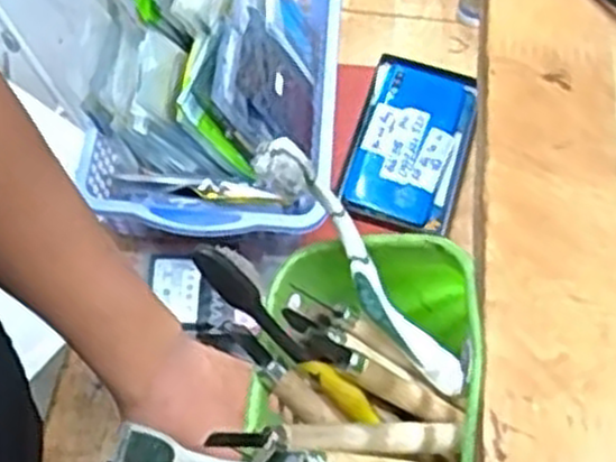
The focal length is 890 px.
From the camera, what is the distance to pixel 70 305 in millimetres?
484

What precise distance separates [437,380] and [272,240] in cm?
37.9

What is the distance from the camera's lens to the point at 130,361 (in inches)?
19.81

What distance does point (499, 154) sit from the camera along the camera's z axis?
1.074 ft

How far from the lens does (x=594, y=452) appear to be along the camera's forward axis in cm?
27.8

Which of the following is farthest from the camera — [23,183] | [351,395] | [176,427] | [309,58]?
[309,58]

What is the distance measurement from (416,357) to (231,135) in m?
0.38

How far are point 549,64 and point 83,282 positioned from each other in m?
0.27

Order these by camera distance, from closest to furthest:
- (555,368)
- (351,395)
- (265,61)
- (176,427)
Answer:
(555,368) < (351,395) < (176,427) < (265,61)

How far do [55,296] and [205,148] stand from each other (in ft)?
0.87

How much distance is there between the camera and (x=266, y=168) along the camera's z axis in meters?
0.31

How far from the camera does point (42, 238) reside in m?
0.47

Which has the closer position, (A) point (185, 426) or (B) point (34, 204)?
(B) point (34, 204)

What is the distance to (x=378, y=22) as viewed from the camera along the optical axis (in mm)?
882

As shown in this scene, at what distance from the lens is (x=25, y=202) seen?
1.507ft

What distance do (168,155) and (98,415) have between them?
214 millimetres

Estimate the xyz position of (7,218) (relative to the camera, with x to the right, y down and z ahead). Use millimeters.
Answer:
(-157, -7, 457)

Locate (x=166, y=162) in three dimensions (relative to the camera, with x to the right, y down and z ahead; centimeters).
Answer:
(-11.9, -5.8, 74.2)

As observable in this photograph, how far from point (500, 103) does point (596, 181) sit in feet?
0.15

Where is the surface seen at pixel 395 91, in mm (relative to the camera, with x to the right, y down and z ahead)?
(79, -128, 812)

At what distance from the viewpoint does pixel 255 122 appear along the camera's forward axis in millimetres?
688

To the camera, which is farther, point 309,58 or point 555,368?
point 309,58

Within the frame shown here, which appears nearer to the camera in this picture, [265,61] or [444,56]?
[265,61]
